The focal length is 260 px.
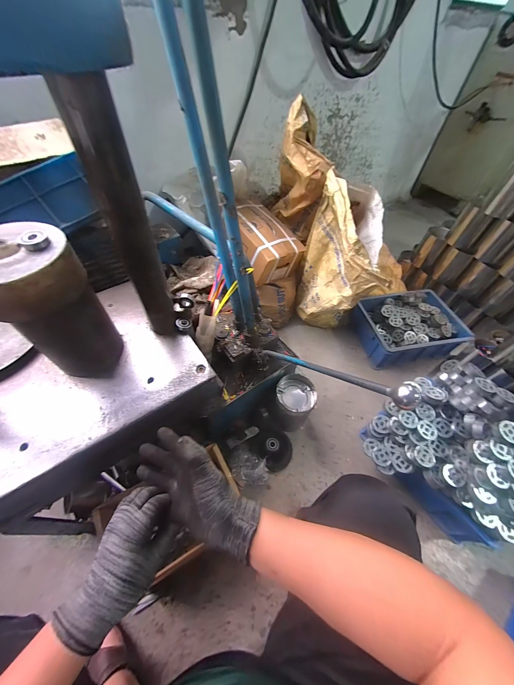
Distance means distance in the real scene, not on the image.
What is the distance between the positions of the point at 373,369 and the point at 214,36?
1.277m

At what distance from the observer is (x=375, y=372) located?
1.126 metres

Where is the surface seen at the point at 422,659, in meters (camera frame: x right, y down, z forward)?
(0.150, 0.287, 0.234)

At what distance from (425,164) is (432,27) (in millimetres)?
1037

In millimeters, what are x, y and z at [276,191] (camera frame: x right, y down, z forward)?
(102, -770, 1314)

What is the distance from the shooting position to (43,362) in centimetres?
54.1

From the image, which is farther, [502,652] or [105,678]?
[105,678]

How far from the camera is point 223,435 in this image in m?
0.891

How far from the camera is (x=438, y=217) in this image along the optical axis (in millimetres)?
2073

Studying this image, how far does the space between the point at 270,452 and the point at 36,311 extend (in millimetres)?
718

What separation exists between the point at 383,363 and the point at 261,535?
95.5 centimetres

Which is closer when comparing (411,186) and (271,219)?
(271,219)

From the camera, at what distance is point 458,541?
2.462ft

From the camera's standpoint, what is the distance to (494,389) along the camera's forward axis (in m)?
0.691

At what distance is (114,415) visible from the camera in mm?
487

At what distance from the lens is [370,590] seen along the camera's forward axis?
0.272 m

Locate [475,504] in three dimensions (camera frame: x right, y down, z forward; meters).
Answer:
(0.559, 0.414, 0.657)

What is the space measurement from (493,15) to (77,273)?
99.73 inches

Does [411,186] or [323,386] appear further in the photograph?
[411,186]

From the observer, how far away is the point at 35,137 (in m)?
0.562

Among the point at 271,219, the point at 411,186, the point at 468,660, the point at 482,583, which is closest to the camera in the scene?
the point at 468,660

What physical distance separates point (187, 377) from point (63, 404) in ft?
0.755

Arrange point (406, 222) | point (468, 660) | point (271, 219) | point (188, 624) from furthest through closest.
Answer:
1. point (406, 222)
2. point (271, 219)
3. point (188, 624)
4. point (468, 660)
